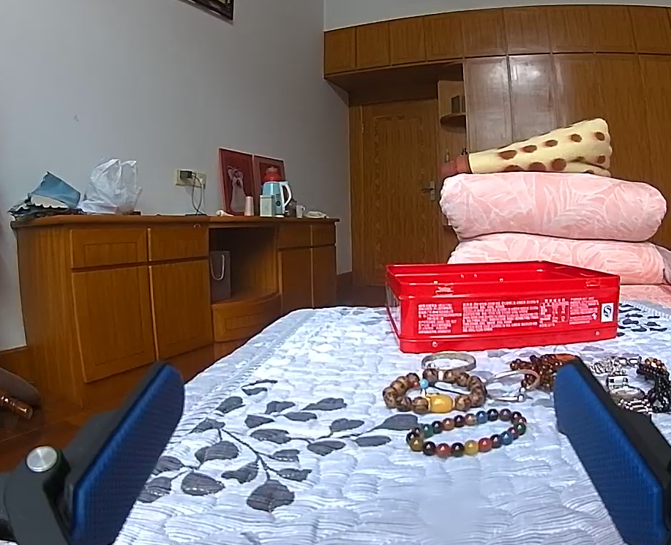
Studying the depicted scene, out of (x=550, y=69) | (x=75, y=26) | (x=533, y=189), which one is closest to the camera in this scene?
(x=533, y=189)

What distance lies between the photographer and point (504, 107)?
3.392 m

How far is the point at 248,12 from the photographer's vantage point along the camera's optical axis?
2.912 metres

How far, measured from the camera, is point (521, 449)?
22.1 cm

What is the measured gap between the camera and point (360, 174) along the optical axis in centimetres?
457.5

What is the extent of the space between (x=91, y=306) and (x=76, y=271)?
0.457 feet

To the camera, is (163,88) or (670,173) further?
(670,173)

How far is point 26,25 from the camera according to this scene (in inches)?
55.97

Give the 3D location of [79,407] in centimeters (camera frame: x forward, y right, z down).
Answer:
(137.5, -92.0, 49.4)

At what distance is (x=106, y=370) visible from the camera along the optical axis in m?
1.530

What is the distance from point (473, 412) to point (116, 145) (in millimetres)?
2248

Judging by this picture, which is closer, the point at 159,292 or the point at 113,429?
the point at 113,429

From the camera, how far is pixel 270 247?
8.558 ft

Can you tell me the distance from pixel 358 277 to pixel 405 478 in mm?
4428

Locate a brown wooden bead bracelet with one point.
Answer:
[429, 392]

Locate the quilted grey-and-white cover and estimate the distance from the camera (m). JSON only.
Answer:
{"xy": [294, 527], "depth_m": 0.168}

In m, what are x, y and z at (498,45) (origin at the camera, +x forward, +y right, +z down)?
(3.342, 1.387, -1.946)

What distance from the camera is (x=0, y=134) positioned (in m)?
1.421

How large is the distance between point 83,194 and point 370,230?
3127 mm

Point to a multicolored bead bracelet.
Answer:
[465,433]
